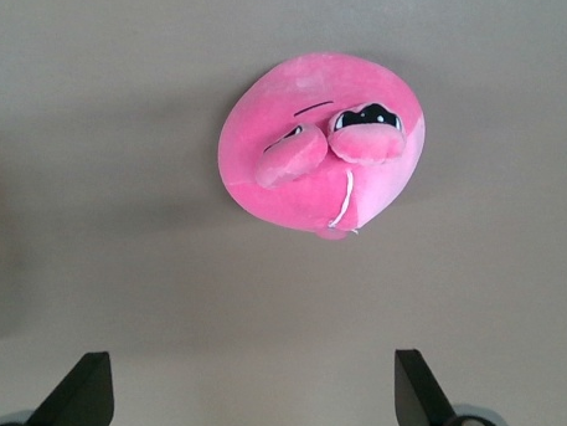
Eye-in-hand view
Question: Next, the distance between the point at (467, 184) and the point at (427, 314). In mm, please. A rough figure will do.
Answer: It's about 166mm.

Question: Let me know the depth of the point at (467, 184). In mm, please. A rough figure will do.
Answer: It's 525mm away.

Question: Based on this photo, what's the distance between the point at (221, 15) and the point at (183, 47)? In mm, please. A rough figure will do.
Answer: Close to 51mm.

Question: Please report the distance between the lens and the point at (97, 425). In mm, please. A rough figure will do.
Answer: The depth is 142mm.

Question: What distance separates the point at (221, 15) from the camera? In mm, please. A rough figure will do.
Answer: 468mm or so.

